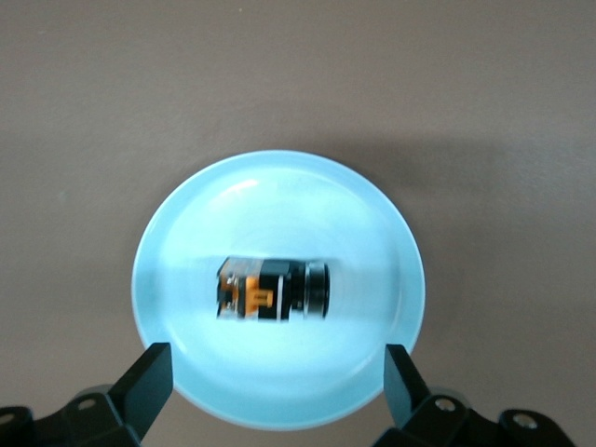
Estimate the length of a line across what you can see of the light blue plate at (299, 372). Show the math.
True size ≈ 18.6 cm
Opposite edges: (197, 173), (362, 405)
Size in the image = sqrt((362 - 197)^2 + (405 - 173)^2) = 285 px
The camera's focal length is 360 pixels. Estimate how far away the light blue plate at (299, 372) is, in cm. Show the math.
Depth = focal length * true size / size in the image = 360 * 18.6 / 285 = 23.5 cm
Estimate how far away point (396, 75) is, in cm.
22.3
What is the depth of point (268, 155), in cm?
21.7
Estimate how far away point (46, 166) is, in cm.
23.5
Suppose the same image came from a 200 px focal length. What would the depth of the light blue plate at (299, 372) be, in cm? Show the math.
Depth = focal length * true size / size in the image = 200 * 18.6 / 285 = 13.1 cm
